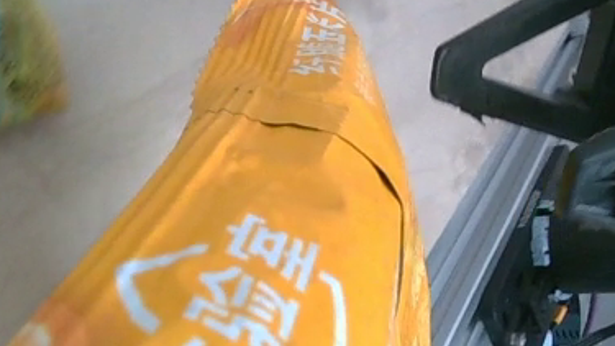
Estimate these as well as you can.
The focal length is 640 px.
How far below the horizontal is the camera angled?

41 deg

